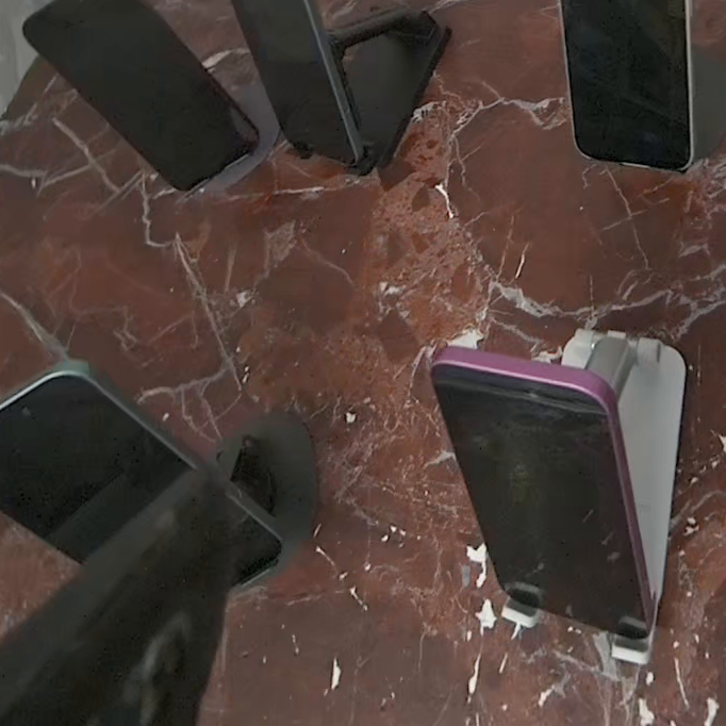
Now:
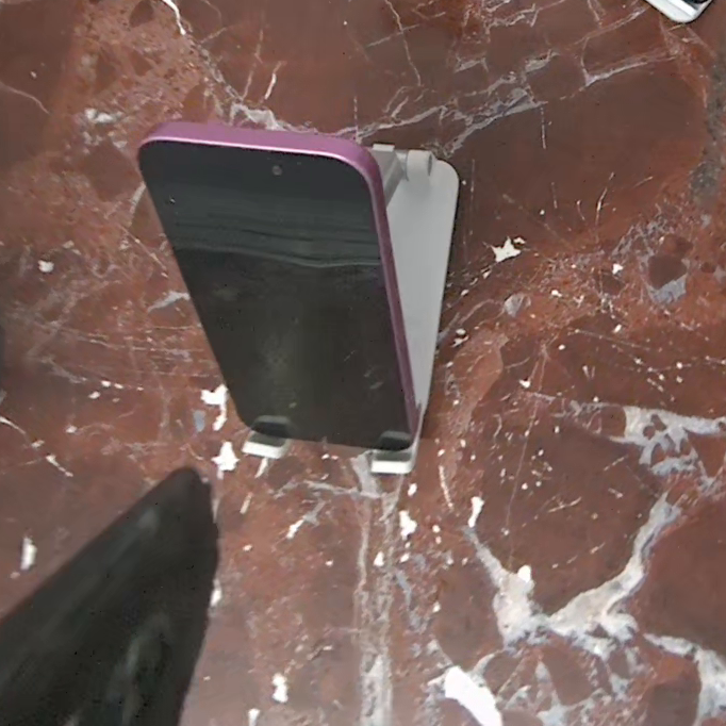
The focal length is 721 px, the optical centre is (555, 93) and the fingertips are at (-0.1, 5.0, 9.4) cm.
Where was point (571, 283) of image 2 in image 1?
out of view
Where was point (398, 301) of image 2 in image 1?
[632, 498]
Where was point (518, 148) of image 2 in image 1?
out of view
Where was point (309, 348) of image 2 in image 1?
[555, 535]
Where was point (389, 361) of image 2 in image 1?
[625, 553]
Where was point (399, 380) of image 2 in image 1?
[635, 572]
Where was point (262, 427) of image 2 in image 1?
[516, 594]
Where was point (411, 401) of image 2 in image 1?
[646, 592]
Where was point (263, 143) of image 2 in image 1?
[522, 371]
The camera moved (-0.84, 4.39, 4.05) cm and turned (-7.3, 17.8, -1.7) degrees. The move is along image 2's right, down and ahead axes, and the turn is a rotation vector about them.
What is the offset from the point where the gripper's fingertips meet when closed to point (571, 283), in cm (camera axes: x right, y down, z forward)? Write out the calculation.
Match in image 1: out of view, so can't triangulate
Depth ≈ 32.6 cm
Right of the camera ≈ 0.7 cm
Down from the camera ≈ 8.0 cm
Offset = (right, down, depth) - fingertips = (0.7, 8.0, 32.6) - (-0.1, 5.0, 9.4) = (0.8, 3.0, 23.2) cm
Between the fingers? no
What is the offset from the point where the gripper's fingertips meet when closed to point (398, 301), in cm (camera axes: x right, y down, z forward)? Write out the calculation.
Match in image 1: (632, 498)
Lens distortion: small, but non-square pixels can throw off triangulation
Depth ≈ 23.8 cm
Right of the camera ≈ -5.2 cm
Down from the camera ≈ 6.4 cm
Offset = (right, down, depth) - fingertips = (-5.2, 6.4, 23.8) - (-0.1, 5.0, 9.4) = (-5.1, 1.4, 14.4) cm
Between the fingers? no
